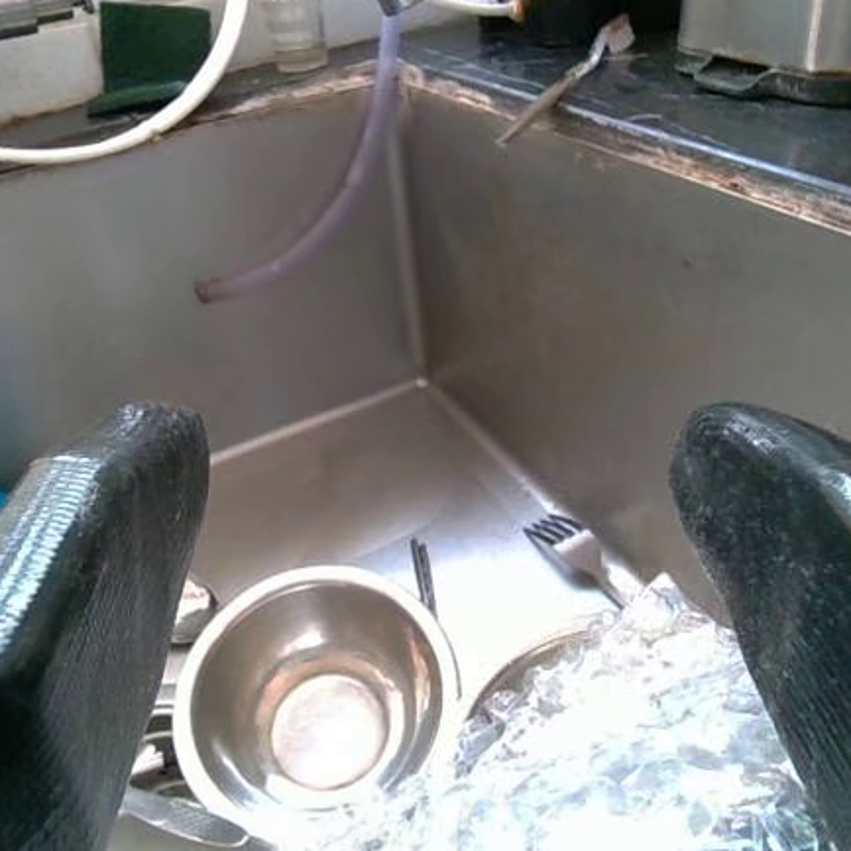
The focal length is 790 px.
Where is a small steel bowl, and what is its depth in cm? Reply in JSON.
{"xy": [315, 704], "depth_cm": 38.6}
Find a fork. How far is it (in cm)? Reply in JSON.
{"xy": [570, 545], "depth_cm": 43.1}
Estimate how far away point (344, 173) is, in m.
0.494
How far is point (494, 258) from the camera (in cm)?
43.1
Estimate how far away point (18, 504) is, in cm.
6.8
